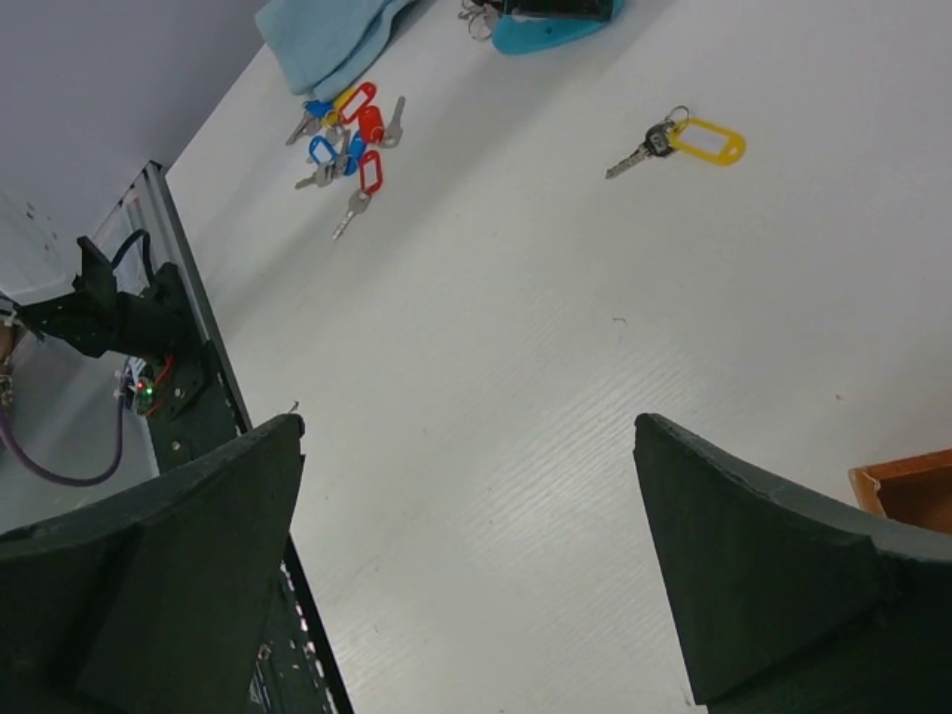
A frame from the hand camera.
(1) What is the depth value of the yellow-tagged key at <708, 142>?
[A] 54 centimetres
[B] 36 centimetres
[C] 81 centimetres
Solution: B
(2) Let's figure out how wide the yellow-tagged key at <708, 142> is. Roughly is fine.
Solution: 2 centimetres
